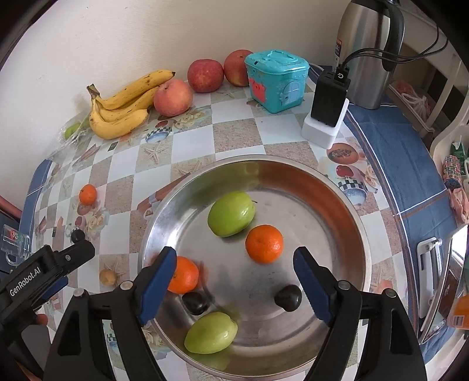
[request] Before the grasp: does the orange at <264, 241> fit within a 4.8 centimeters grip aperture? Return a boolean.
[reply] true
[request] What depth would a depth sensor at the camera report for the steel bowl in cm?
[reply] roughly 13.6 centimeters
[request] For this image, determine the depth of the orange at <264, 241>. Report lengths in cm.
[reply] roughly 15.3 centimeters
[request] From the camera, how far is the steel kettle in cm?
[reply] roughly 21.4 centimeters
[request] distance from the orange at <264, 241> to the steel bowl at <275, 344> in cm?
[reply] roughly 11.3 centimeters
